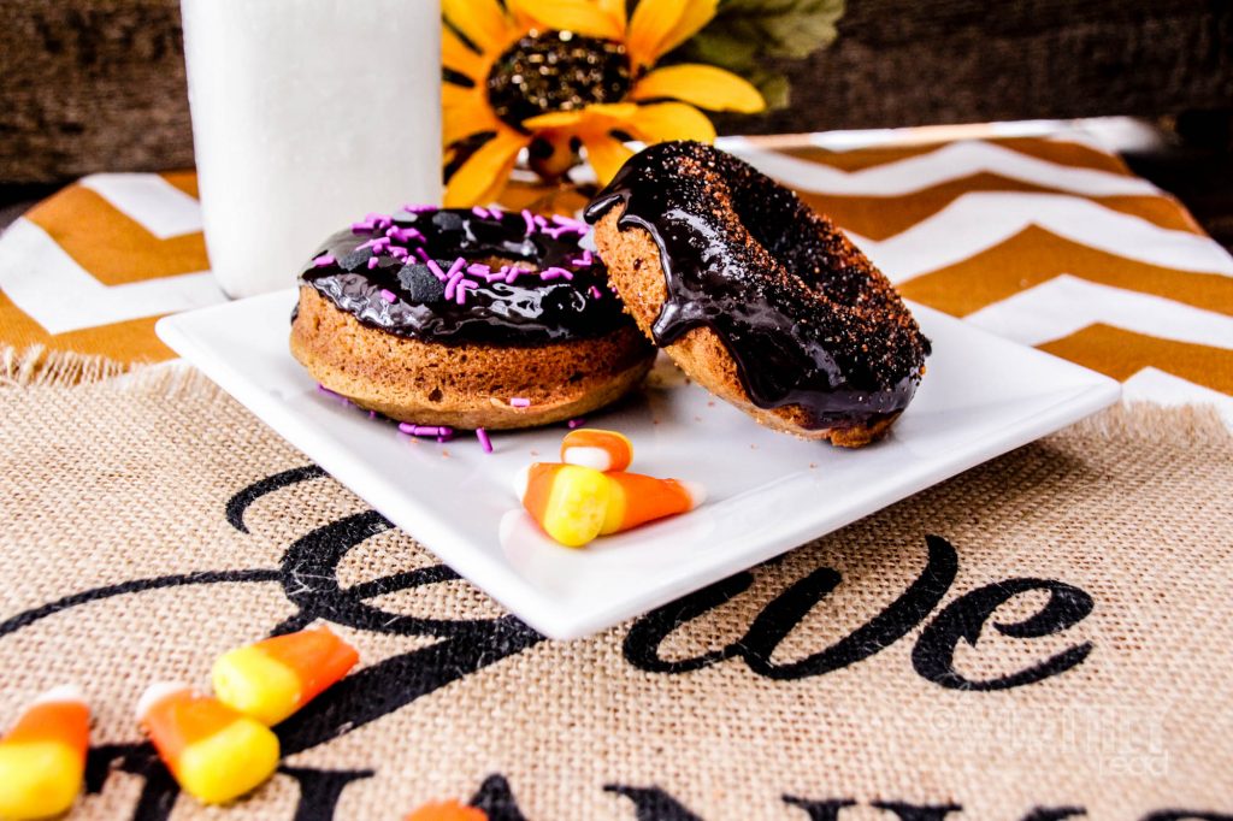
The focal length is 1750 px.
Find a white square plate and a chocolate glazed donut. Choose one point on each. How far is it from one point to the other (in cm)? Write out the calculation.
White square plate: at (668, 438), depth ~ 40.9 cm
Chocolate glazed donut: at (466, 319), depth ~ 38.9 cm
Gap across the image ~ 5.3 cm
Depth gap = 40.9 - 38.9 = 2.0 cm
Total distance = sqrt(gap across the image**2 + depth gap**2) = sqrt(5.3**2 + 2.0**2) = 5.7 cm
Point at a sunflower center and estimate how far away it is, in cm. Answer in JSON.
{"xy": [556, 75], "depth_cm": 50.6}
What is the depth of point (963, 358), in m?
0.432
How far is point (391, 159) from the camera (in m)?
0.486
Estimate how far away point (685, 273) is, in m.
0.372
